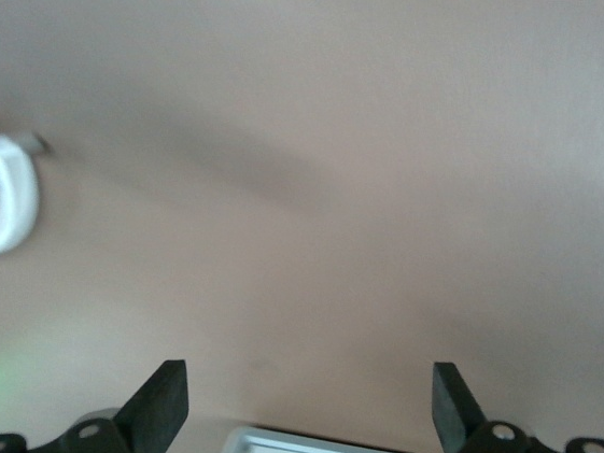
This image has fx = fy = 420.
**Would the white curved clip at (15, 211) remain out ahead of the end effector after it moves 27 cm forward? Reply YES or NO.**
NO.

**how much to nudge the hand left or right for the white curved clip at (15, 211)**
My estimate is 26.0 cm left.

